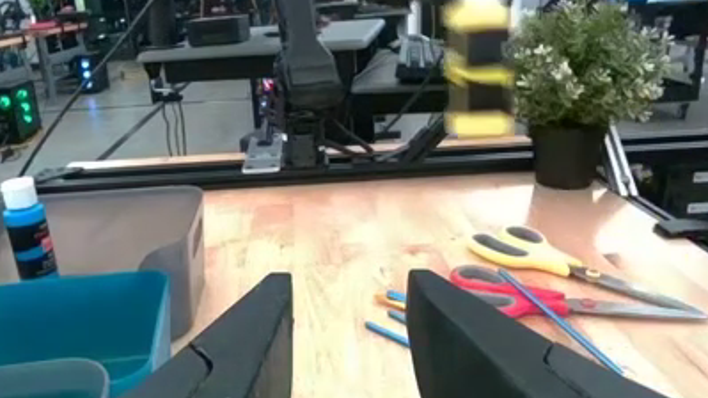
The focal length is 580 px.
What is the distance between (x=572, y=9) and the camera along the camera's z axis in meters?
0.647

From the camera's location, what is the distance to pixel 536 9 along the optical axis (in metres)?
0.661

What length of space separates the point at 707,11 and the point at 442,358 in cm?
451.1

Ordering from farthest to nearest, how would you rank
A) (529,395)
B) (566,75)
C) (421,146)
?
(421,146), (566,75), (529,395)

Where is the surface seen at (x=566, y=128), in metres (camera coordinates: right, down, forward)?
(0.237, -0.079, 0.674)

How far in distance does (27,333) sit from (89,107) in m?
4.722

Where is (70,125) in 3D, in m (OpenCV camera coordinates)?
(-2.130, -0.552, 4.095)

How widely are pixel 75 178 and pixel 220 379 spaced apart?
2.609ft

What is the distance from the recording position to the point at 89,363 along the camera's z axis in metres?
0.266

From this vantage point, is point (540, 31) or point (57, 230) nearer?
point (57, 230)

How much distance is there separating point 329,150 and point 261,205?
0.155 meters

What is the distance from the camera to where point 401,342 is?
1.375 feet

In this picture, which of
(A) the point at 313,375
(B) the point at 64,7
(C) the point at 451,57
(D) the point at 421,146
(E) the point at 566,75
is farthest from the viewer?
(B) the point at 64,7

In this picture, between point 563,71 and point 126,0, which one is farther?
point 126,0

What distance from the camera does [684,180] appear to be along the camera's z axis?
795 millimetres

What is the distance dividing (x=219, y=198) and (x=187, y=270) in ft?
1.002

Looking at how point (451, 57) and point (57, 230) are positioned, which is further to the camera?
point (57, 230)

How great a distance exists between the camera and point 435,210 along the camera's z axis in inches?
25.81

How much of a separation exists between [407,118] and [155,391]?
3.461 ft

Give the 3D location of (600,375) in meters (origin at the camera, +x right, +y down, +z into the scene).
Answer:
(0.028, 0.020, 0.069)

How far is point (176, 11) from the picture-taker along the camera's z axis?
3.698ft

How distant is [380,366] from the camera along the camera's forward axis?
1.291 feet

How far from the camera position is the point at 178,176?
2.501 feet
